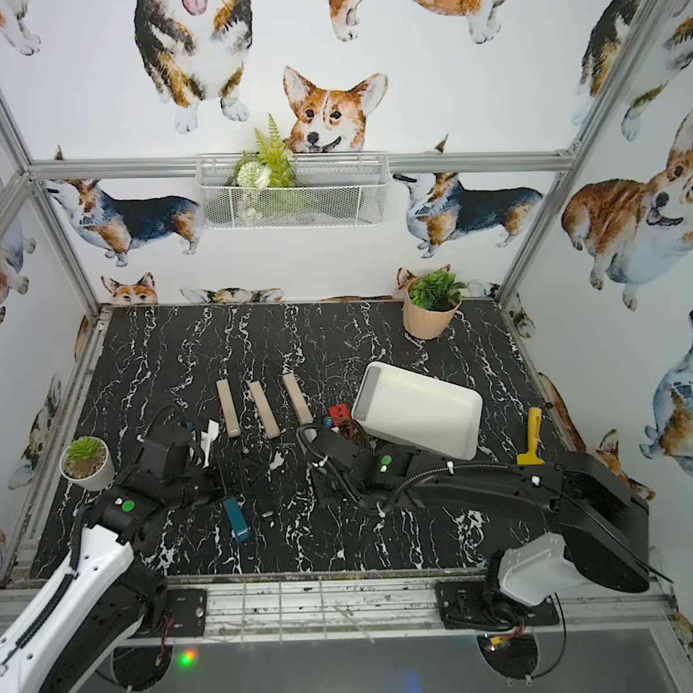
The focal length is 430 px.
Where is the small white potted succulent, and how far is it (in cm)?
(87, 462), 84.8 cm
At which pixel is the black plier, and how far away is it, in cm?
(257, 471), 72.4 cm
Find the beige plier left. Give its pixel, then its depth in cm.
(231, 413), 98.6 cm
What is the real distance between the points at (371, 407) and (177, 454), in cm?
54.5
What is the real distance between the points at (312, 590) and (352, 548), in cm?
10.4
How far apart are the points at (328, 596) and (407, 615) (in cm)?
13.8
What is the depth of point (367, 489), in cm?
62.4
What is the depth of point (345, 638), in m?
0.73
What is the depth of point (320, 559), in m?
0.81
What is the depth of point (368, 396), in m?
1.01
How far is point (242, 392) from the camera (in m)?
1.05
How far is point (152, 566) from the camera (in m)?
0.81
